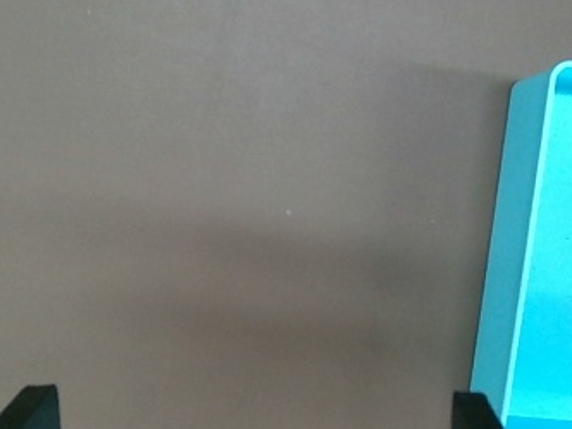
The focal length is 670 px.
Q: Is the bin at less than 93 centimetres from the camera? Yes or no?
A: yes
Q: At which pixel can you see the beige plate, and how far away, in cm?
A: I can't find the beige plate in this picture.
